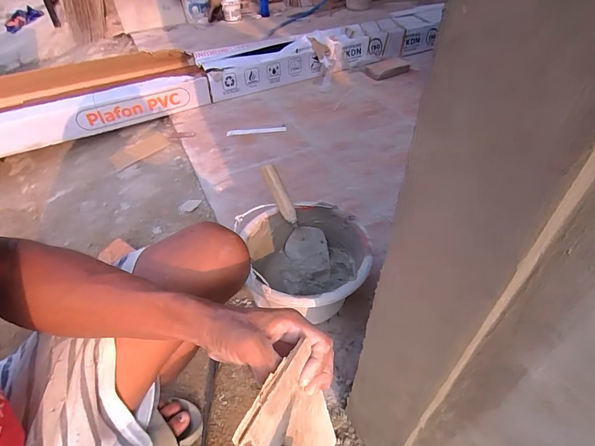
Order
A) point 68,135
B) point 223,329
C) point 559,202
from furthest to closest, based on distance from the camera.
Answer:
point 68,135 > point 223,329 > point 559,202

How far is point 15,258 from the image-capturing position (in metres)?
0.33

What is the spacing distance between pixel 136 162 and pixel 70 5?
1.38m

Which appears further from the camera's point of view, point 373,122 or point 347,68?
point 347,68

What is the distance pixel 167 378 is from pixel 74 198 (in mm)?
945

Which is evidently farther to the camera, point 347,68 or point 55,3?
point 55,3

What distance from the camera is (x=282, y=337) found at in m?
0.32

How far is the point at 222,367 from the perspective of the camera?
2.140 ft

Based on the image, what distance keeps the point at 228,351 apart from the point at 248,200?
697 mm

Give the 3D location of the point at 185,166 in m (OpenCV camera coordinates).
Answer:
(-0.362, -0.182, 1.121)

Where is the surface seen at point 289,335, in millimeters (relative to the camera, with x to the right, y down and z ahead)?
(-8, 104, 321)

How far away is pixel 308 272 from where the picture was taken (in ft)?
2.35

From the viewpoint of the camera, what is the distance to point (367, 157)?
108.3 cm

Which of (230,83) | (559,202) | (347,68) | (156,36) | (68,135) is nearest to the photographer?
(559,202)

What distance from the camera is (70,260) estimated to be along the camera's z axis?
1.135ft

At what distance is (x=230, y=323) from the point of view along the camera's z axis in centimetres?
30.7

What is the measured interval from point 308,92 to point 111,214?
846mm

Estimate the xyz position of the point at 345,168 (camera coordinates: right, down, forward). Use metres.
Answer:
(0.145, -0.166, 1.053)

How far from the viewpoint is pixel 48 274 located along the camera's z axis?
1.084 ft

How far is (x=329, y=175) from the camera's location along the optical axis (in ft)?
3.38

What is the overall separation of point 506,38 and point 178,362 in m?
0.46

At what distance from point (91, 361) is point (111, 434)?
0.08 metres
